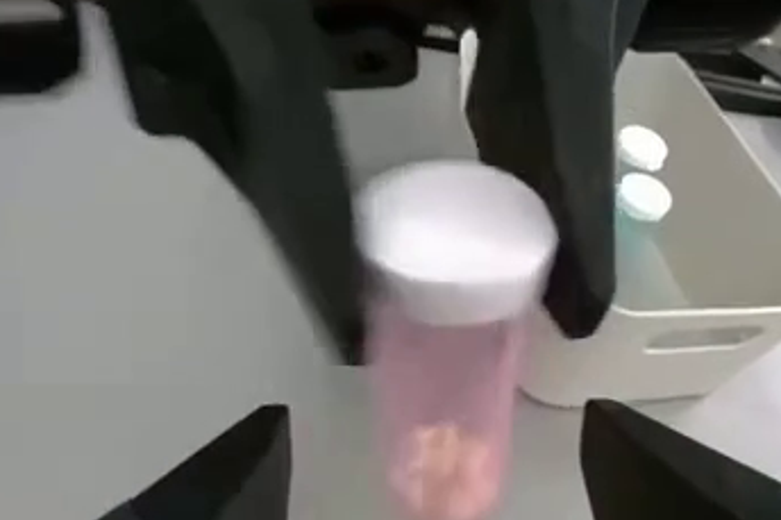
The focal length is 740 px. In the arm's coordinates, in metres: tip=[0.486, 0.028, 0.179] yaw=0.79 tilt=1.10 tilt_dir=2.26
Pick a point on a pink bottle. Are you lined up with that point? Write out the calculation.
Pink bottle: pixel (450, 344)
Where the gripper would land if lowered vertically: (450, 438)
Offset right in the image ~ -0.004 m
Offset up in the image ~ 0.006 m
Image right, in the arm's axes = (cos(yaw), sin(yaw)) = (cos(0.79), sin(0.79)) = (0.704, 0.710)
Image up, in the arm's axes = (-sin(yaw), cos(yaw)) = (-0.710, 0.704)
Move = offset right * image right + offset up * image up = -0.004 * (0.704, 0.710) + 0.006 * (-0.710, 0.704) = (-0.007, 0.001) m
New position = tip + move = (0.486, 0.028) + (-0.007, 0.001) = (0.479, 0.029) m
Distance to move = sqrt((-0.007)**2 + 0.001**2) = 0.007 m
Lined up (within 0.02 m)? 0.007 < 0.02, so yes
